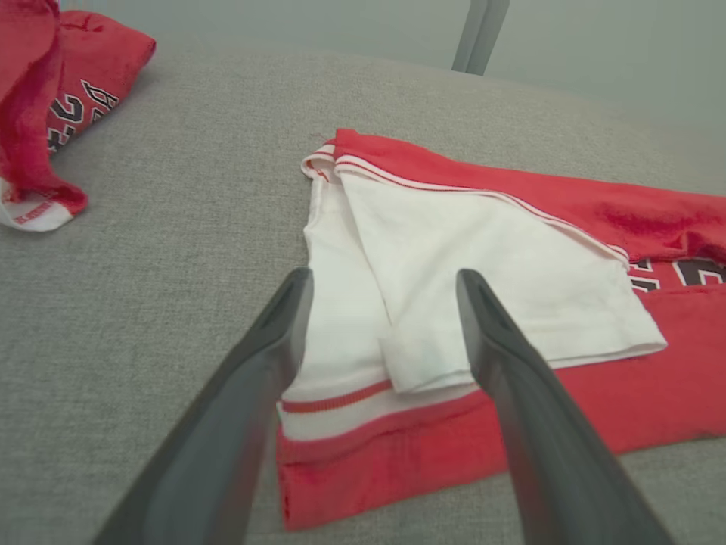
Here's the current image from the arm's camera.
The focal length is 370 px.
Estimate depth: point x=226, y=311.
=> Depth: 156 mm.
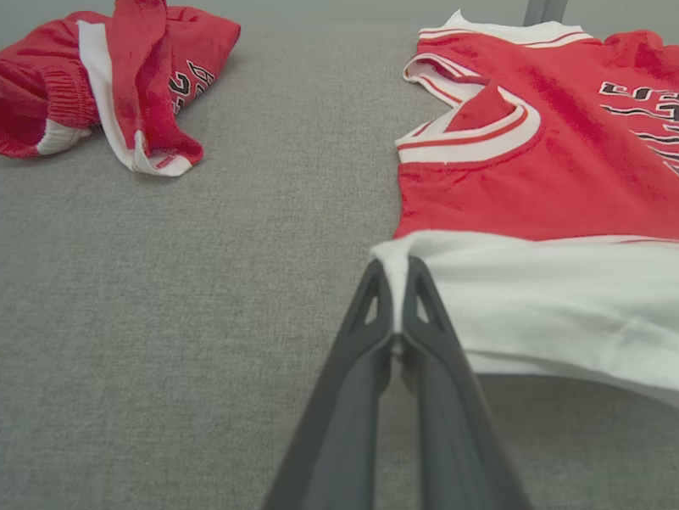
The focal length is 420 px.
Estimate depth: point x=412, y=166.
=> Depth: 221 mm.
